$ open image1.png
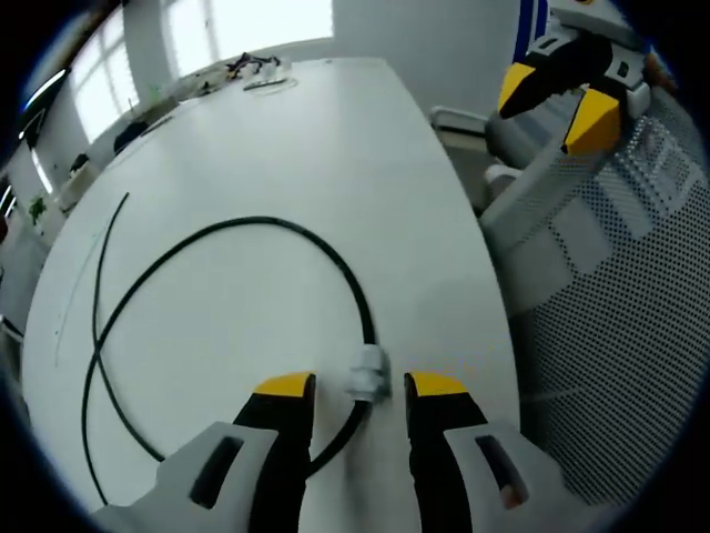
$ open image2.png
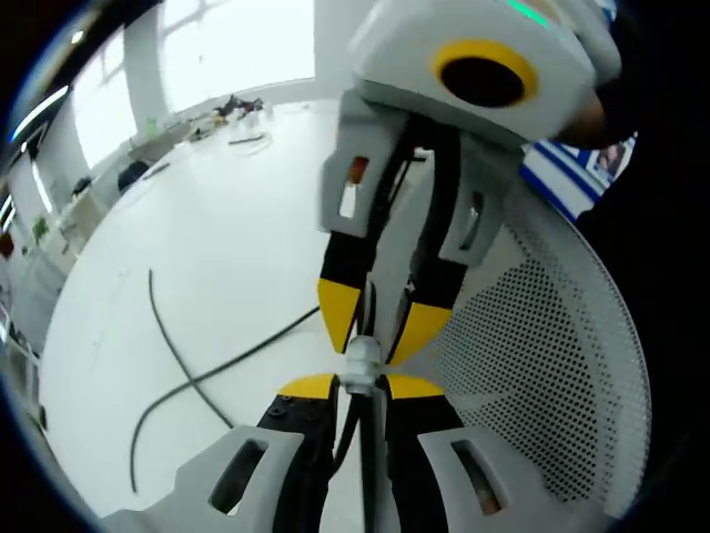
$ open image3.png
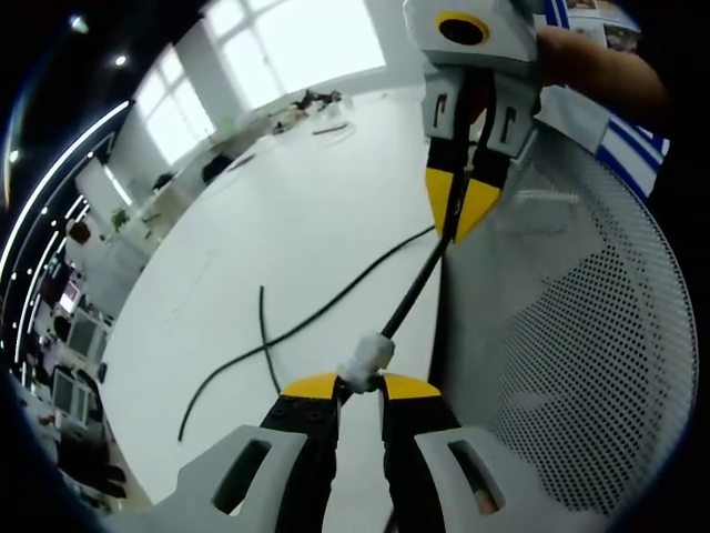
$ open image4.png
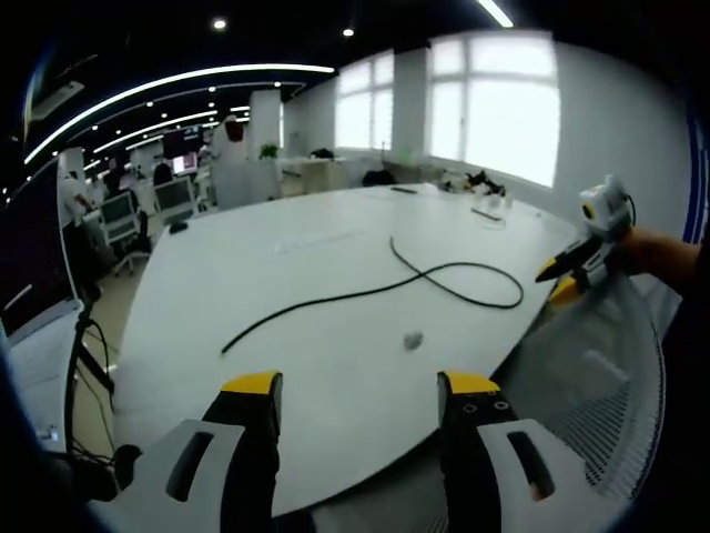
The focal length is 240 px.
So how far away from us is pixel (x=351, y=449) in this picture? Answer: 0.213 meters
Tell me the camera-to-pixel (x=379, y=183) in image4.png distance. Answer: 1.649 meters
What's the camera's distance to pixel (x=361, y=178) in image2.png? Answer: 0.093 meters
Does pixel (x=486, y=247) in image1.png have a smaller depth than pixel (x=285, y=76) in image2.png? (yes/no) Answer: Yes
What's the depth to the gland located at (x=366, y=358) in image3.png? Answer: 0.113 meters
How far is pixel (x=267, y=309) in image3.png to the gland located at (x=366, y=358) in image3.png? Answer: 0.308 meters
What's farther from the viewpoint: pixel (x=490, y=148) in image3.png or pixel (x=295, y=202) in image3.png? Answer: Pixel (x=295, y=202) in image3.png
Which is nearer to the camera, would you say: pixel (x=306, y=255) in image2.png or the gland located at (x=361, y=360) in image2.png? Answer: The gland located at (x=361, y=360) in image2.png
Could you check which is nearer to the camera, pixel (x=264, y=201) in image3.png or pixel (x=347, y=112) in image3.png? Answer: Pixel (x=264, y=201) in image3.png
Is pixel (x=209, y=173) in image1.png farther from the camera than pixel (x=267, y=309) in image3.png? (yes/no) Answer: No
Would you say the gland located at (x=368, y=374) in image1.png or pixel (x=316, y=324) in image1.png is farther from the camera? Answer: Pixel (x=316, y=324) in image1.png
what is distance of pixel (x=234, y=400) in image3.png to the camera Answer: 0.282 meters
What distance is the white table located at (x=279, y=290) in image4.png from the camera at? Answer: 0.477 meters
